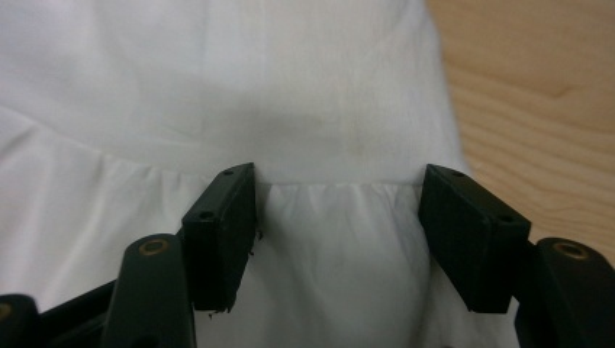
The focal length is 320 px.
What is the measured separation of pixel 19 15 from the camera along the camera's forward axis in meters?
0.14

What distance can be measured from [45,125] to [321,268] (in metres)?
0.12

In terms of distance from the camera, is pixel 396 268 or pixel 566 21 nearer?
pixel 396 268

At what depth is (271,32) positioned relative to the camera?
14.8cm

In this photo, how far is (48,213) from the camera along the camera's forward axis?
10.2cm

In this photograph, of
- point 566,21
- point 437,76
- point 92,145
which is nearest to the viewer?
point 92,145

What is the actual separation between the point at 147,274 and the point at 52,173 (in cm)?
8.0

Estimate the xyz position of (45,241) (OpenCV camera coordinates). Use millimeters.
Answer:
(-82, 21, 98)

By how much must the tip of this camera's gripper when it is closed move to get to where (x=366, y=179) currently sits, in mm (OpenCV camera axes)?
(12, -5, 1)

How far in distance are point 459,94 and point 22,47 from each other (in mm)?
192

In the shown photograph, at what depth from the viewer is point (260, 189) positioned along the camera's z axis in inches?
4.45

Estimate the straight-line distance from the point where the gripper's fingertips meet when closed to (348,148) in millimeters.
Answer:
18

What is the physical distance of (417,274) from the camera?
9.4cm

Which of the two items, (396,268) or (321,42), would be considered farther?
(321,42)

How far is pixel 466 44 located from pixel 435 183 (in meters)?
0.10

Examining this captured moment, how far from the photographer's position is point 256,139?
0.12 meters

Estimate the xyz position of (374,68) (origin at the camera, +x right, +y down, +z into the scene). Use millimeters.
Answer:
(30, -46, 138)

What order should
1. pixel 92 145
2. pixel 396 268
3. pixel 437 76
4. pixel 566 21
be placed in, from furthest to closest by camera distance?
pixel 566 21, pixel 437 76, pixel 92 145, pixel 396 268

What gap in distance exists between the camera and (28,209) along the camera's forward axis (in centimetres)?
10.2

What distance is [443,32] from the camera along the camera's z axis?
0.16 meters

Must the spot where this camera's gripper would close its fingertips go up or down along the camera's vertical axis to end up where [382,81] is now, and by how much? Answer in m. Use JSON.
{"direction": "up", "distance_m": 0.046}

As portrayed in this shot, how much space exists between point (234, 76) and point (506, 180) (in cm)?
12.1

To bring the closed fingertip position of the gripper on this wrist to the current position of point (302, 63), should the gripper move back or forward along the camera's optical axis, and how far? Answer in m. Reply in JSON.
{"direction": "forward", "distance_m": 0.026}

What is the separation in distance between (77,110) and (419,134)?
13.4 cm

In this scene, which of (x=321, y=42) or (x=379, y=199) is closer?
(x=379, y=199)

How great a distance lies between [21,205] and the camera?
10.2 centimetres

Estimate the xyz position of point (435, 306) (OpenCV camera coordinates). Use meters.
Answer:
(0.038, 0.039, 0.092)
